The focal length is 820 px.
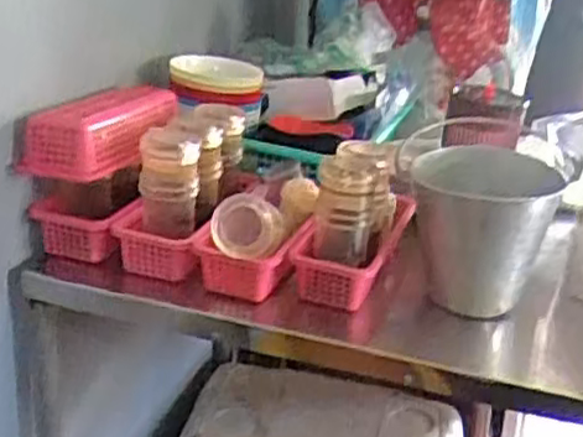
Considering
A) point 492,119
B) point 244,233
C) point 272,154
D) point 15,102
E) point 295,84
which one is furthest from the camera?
point 15,102

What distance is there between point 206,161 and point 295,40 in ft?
1.65

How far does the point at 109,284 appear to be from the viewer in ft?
2.77

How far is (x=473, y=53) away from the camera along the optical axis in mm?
1174

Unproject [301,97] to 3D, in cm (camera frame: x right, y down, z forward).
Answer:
(1.3, -15.7, 105.6)

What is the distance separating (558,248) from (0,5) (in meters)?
0.75

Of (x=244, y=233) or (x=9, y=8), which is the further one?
(x=9, y=8)

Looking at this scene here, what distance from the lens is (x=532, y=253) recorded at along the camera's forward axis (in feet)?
2.57

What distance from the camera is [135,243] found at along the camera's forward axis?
2.622 feet

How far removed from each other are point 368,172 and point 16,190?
34.2 centimetres

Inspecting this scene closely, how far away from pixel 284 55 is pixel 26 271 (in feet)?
1.68

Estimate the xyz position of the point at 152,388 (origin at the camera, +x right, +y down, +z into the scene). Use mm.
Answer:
(-194, 238, 1158)

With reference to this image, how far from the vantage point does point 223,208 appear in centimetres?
75.2

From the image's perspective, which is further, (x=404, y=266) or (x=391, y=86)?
(x=391, y=86)

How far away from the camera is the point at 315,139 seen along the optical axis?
3.221 feet

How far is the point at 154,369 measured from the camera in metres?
1.13

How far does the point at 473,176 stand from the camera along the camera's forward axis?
2.582 ft

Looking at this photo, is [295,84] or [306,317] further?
[295,84]

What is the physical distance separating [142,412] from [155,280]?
40.6 cm

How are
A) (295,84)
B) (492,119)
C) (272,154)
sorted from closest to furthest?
1. (492,119)
2. (272,154)
3. (295,84)

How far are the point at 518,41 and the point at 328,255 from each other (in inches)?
23.06

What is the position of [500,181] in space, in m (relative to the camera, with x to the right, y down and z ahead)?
(0.204, -0.036, 0.790)

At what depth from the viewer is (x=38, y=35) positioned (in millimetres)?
1041
